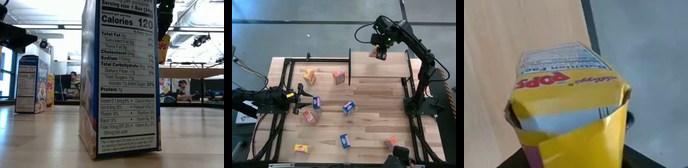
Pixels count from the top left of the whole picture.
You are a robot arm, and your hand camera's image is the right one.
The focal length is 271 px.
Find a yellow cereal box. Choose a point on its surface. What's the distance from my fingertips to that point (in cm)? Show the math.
Where the fingertips would meet: at (578, 151), depth ≈ 10.9 cm
Yellow cereal box: at (566, 134), depth ≈ 7.2 cm
Ahead = object depth - fingertip depth = 7.2 - 10.9 = -3.7 cm
Right of the fingertips ≈ -0.7 cm
Down from the fingertips ≈ -1.1 cm
Total distance = sqrt(ahead^2 + right^2 + down^2) = sqrt((-3.7)^2 + (-0.7)^2 + (-1.1)^2) = 3.9 cm
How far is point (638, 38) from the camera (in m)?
1.347
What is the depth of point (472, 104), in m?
0.231
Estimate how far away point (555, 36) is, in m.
0.244
